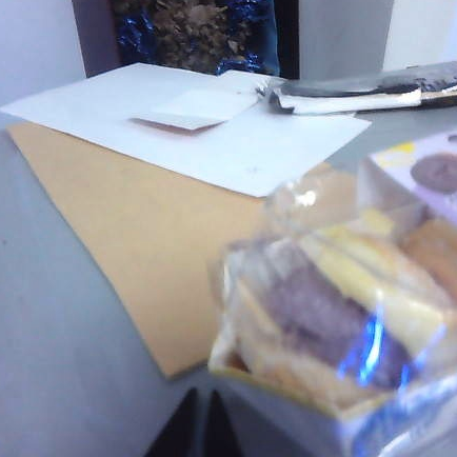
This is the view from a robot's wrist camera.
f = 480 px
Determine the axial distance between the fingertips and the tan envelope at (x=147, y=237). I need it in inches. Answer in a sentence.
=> Depth-wise, along the approach, the tan envelope at (x=147, y=237) lies in front of the fingers by 4.5 inches.
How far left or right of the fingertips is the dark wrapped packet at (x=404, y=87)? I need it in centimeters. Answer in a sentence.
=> The sideways correction needed to align the end effector with the dark wrapped packet at (x=404, y=87) is 12.3 centimeters to the right.
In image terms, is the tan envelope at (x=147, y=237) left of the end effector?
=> Yes
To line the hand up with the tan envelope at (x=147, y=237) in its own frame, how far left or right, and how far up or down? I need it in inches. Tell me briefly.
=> Shift 1.5 inches to the left and 1.5 inches down.
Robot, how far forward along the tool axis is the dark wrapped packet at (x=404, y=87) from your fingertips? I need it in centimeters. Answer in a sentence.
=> Along where the gripper points, the separation between its tips and the dark wrapped packet at (x=404, y=87) is 29.8 centimeters.
